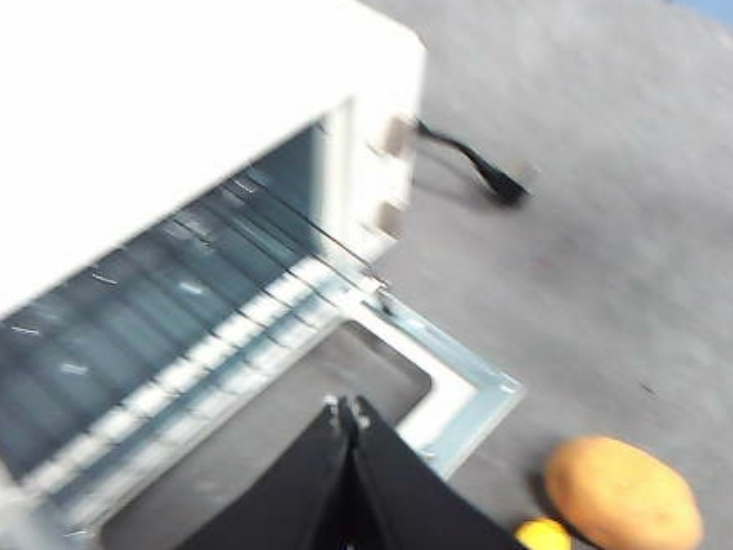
Using clock directions with 12 straight ahead, is the potato nearer 3 o'clock or 9 o'clock for someone in front of the camera facing it?
Options: 9 o'clock | 3 o'clock
9 o'clock
Which side of the image, left or right, is nearer to the potato?
Options: right | left
right
